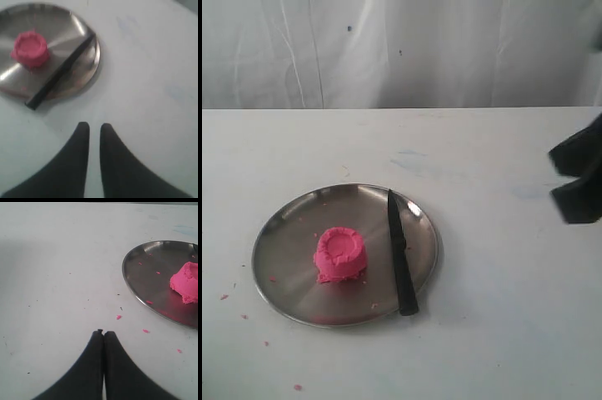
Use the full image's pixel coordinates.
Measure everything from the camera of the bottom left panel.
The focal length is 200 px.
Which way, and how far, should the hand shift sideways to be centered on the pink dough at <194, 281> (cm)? right 15 cm
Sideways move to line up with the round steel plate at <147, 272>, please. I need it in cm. right 9 cm
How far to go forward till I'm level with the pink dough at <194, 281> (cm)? roughly 21 cm
